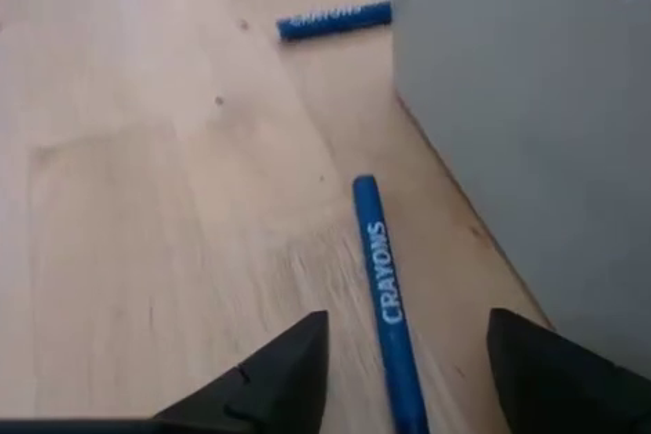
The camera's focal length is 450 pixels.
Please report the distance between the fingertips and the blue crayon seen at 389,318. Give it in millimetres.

11 millimetres

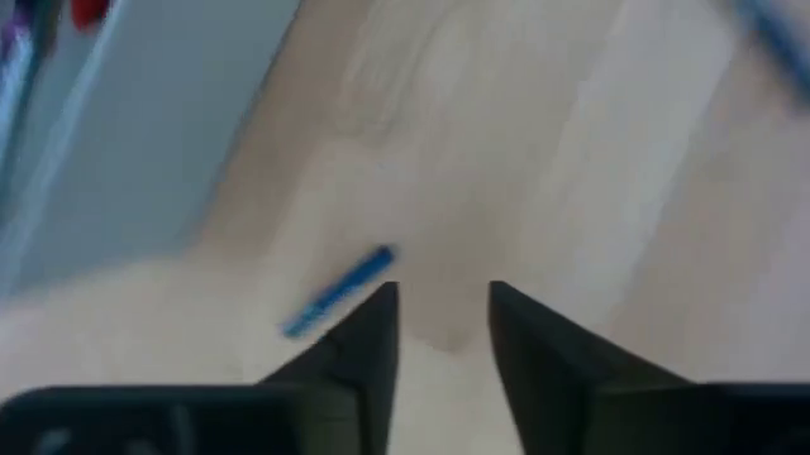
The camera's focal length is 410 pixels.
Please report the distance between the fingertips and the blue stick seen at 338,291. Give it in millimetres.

69 millimetres

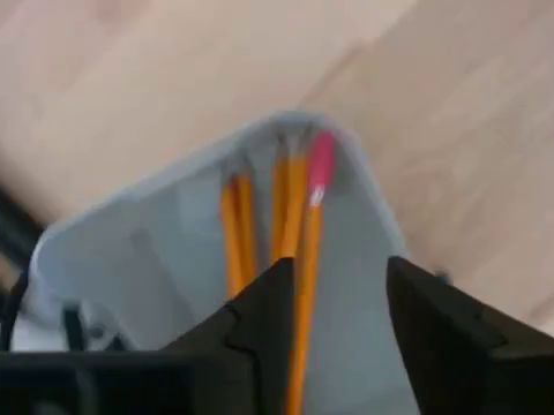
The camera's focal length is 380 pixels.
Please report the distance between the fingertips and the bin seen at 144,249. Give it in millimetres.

139 millimetres

